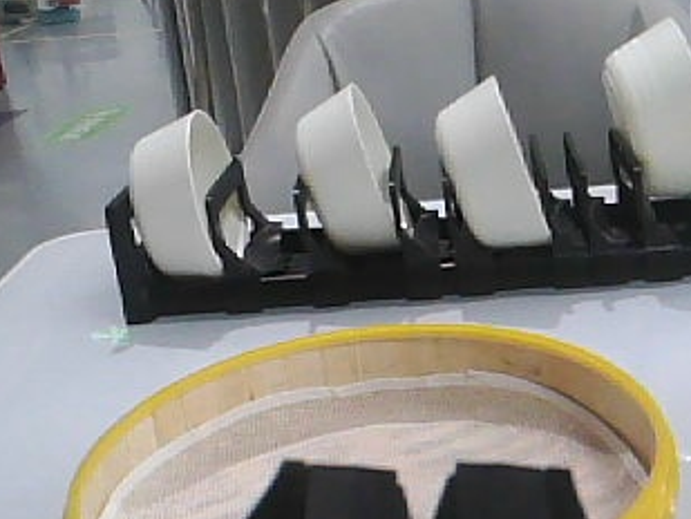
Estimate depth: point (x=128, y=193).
around 72.7 cm
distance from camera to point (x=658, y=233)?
around 69.5 cm
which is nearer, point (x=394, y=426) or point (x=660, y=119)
point (x=394, y=426)
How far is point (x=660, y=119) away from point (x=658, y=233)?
around 7.4 cm
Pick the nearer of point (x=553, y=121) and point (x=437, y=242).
point (x=437, y=242)
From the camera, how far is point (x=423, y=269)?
around 70.3 cm
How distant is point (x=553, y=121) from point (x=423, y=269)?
around 38.0 cm
